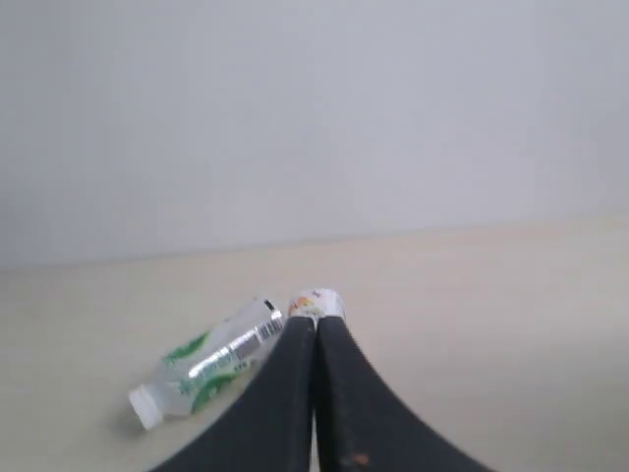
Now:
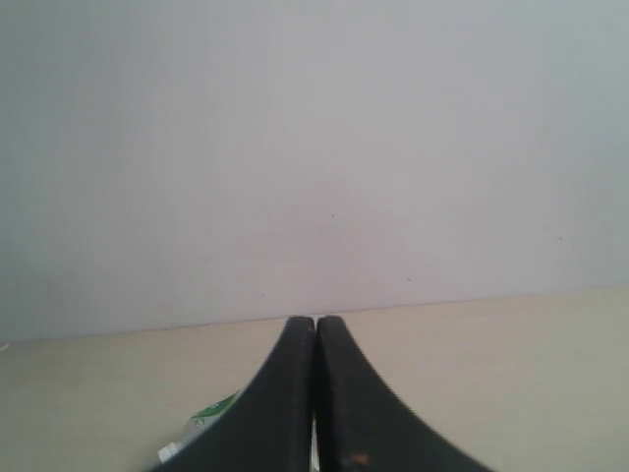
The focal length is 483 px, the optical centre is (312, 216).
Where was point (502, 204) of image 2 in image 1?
[485, 127]
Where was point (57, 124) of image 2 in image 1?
out of view
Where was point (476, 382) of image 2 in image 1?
[449, 311]
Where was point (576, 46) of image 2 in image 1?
out of view
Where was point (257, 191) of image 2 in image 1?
[223, 111]
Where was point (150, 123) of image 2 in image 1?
[98, 31]
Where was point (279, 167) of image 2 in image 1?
[247, 85]
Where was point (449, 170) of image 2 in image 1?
[432, 90]
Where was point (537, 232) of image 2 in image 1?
[518, 157]
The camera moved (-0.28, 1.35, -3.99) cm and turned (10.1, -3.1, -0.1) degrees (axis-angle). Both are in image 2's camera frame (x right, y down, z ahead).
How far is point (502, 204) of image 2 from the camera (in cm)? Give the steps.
Same point in image 1: (485, 127)
Lens distortion: small
Corrected for the turn = (485, 127) rotated by (-10.1, 3.1, 0.1) degrees = (512, 213)
Shift in x = 512 - 502 = 10 px
Pixels from centre = 512 - 312 = 200 px
Depth = (focal length * move right - pixels from centre * move ahead) / shift = (483 * (-0.28) - 200 * (-3.99)) / 10 = (-135.24 - (-798)) / 10 = 662.76 / 10 = 66.3 cm
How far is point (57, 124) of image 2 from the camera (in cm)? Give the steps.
Same point in image 1: out of view, so can't triangulate
Depth by eye ~ 76.9 cm
